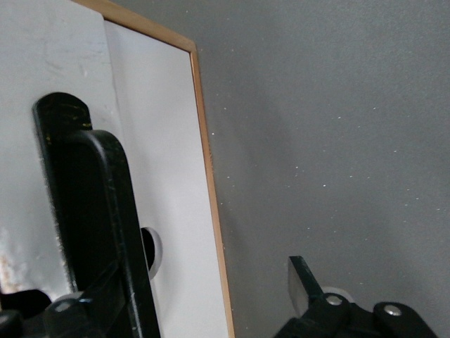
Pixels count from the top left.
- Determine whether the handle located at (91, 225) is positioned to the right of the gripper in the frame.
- no
